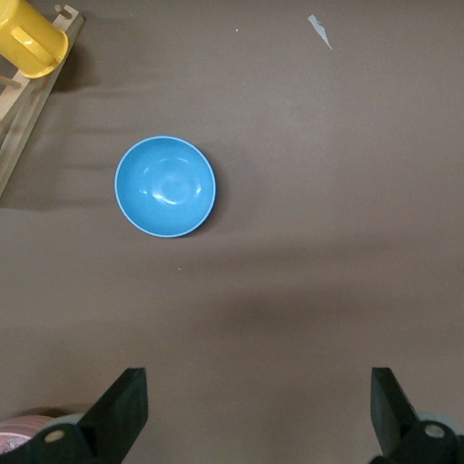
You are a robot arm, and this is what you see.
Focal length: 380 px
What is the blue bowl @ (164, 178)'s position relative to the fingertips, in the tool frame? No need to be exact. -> 161 millimetres left; 106 millimetres up; 389 millimetres forward
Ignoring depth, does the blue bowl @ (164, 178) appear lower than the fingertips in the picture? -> no
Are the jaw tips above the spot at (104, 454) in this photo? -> yes
